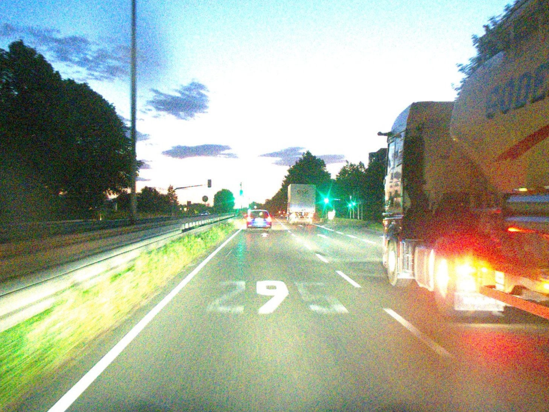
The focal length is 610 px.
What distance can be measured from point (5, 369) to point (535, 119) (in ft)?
17.6

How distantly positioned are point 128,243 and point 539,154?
772 centimetres

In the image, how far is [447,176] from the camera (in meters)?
11.2

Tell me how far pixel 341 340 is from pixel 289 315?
1874 millimetres

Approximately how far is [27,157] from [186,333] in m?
41.3

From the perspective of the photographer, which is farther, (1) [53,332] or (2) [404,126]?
(2) [404,126]

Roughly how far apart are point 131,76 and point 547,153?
1387 centimetres

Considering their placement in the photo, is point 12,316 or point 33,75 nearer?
point 12,316

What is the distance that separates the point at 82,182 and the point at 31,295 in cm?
5277

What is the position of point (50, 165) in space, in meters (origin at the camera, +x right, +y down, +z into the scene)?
(-16.98, -2.94, 45.82)

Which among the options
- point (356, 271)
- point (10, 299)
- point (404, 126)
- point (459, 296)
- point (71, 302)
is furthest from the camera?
point (356, 271)

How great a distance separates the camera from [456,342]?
23.5 ft

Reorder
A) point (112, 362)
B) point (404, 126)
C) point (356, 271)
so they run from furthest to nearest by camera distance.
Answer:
point (356, 271), point (404, 126), point (112, 362)

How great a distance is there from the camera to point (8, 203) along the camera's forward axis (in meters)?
40.7

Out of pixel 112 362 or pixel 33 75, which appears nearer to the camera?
pixel 112 362

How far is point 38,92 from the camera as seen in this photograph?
4452 cm

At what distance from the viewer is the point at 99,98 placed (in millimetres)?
57424

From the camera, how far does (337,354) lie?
6.51 m

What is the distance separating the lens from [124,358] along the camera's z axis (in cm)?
630

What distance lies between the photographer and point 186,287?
12.0 meters

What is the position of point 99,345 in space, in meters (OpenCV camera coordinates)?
(-1.99, 1.51, 6.86)

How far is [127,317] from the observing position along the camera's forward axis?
8525 millimetres

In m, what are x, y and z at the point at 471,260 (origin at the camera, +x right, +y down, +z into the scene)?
(2.60, 0.69, 7.98)
